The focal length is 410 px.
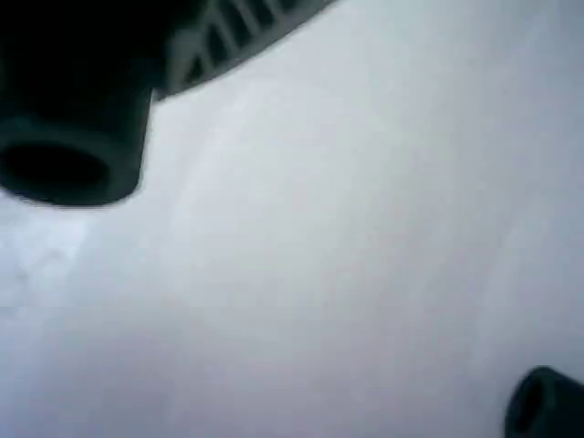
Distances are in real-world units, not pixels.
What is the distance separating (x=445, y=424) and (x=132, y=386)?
168 millimetres

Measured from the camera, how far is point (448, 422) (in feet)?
0.744

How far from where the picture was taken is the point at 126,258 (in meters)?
0.203

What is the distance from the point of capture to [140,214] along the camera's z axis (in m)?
0.201

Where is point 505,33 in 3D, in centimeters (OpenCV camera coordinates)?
(9.9, -9.0, 20.1)

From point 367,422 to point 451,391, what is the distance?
0.049m

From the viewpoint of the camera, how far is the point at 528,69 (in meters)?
0.204

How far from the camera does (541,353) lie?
22.6cm

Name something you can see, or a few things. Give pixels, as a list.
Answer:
- black sleeve (73, 155)

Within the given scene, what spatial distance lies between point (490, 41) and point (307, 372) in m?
0.190

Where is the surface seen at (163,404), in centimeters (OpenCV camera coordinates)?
(-7.1, 9.6, 21.4)

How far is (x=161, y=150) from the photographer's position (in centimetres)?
19.8

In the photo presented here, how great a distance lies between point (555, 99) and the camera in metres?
0.207

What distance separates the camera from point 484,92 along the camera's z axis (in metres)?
0.203

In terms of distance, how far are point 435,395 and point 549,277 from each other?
0.088 m
